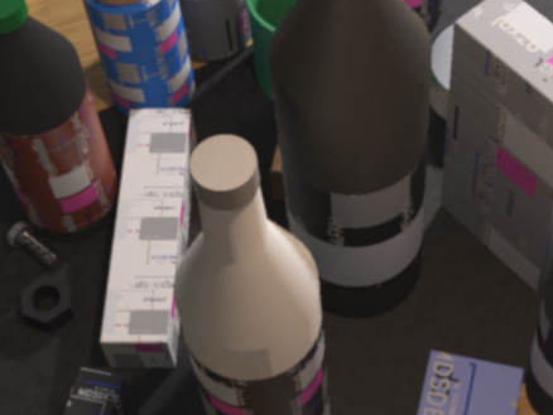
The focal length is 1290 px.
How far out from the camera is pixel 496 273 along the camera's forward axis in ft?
2.881

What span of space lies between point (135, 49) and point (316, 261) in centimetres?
19.9

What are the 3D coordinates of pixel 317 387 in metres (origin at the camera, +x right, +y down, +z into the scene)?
(0.023, 0.103, 0.742)

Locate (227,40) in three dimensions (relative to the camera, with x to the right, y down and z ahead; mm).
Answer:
(-37, -125, 970)

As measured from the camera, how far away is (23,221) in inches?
35.72

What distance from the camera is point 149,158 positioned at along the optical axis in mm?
901

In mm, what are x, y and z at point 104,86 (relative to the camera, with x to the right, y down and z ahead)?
(-131, -92, 985)

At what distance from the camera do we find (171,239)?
86.5 cm

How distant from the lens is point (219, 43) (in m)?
0.968

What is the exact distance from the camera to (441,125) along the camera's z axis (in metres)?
0.945

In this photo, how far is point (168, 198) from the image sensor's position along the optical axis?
2.894 feet

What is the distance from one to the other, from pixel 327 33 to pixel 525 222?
0.236 m

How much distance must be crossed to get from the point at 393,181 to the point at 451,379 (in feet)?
0.432

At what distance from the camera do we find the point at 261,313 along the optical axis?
643 mm

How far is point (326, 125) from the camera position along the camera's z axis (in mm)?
681
